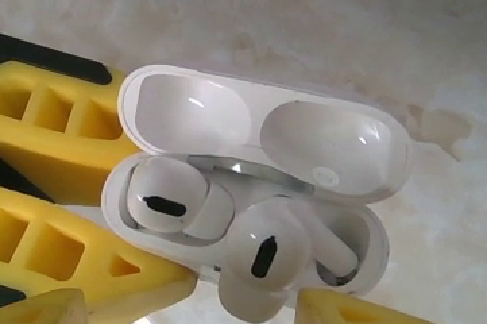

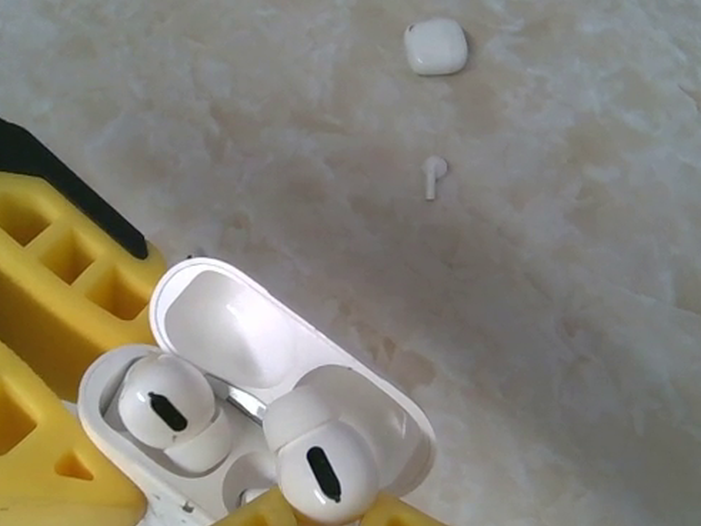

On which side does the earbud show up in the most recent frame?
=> left
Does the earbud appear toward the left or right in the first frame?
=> left
